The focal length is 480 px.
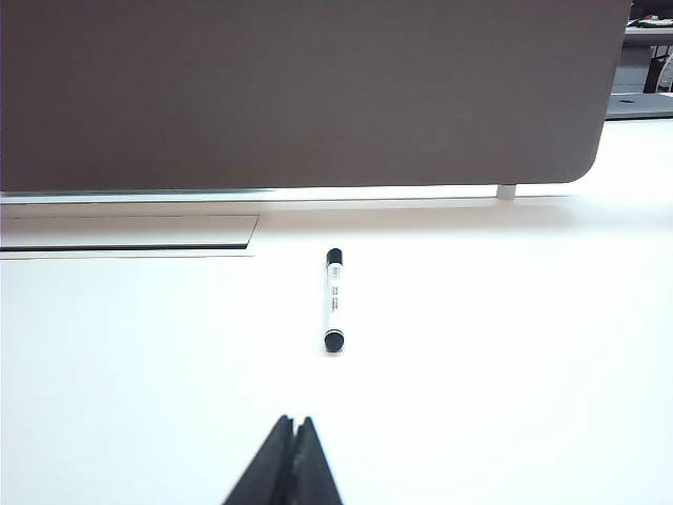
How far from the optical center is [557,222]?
0.561 m

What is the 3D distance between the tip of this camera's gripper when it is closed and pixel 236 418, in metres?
0.228

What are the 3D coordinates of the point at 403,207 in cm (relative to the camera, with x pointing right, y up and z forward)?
(7.7, 5.5, 60.7)

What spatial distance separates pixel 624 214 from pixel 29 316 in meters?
0.637

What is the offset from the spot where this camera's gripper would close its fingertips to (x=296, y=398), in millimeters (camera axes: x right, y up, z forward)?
(-22, -61, 223)

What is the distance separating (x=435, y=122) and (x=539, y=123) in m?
0.124

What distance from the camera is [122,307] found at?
0.417m

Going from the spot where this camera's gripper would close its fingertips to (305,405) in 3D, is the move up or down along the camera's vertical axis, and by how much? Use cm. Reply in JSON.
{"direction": "down", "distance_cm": 6.4}

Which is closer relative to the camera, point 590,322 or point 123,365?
point 123,365

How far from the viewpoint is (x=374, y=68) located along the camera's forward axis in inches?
21.16

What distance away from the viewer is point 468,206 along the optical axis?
23.91 inches

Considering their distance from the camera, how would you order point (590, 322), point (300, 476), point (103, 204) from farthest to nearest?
point (103, 204), point (590, 322), point (300, 476)

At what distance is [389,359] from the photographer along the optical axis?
0.352 m

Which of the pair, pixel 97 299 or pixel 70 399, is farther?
pixel 97 299

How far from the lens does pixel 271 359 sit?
0.354 m

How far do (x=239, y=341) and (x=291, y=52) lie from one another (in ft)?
1.080

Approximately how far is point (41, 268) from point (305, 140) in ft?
1.032

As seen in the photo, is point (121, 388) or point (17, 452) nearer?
point (17, 452)

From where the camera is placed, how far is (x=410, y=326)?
386 mm

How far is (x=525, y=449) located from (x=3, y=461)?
30.4 centimetres

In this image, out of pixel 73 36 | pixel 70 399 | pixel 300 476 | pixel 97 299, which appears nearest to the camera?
pixel 300 476

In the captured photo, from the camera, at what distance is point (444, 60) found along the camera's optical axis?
0.534m

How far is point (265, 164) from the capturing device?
1.962 feet

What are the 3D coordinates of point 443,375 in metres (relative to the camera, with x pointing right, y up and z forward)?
(0.071, -0.087, 0.336)

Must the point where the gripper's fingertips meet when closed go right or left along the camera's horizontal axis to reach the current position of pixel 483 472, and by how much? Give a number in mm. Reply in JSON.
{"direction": "right", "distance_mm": 87}

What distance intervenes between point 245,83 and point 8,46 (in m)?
0.258

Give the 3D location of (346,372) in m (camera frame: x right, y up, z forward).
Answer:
(0.003, -0.086, 0.339)
